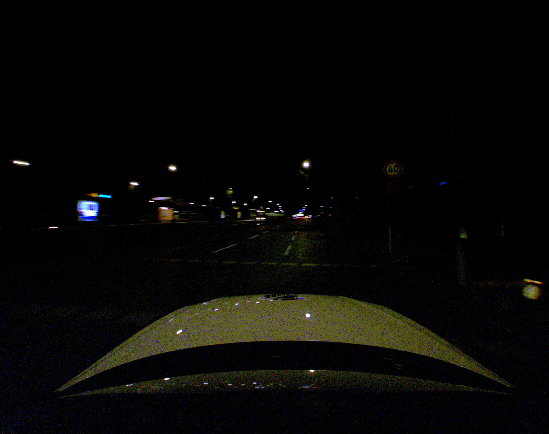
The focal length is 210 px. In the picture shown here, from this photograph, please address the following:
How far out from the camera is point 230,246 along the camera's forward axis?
428 inches

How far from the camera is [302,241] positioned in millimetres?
13225

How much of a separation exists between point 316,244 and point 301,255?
329 cm

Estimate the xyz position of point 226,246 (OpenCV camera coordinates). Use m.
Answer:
(-2.75, 1.61, 10.93)

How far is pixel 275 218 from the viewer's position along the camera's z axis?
74.2 m

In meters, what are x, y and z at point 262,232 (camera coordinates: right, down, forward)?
(-1.65, 1.67, 21.09)

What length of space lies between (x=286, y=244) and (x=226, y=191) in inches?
2273

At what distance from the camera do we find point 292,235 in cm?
1829

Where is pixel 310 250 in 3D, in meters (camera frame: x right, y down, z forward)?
(1.51, 1.61, 9.72)

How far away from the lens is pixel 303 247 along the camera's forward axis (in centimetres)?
1089

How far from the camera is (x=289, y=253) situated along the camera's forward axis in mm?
8879

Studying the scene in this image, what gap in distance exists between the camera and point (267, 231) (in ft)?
73.2

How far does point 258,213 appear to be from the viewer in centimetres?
6019

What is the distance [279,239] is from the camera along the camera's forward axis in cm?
1461
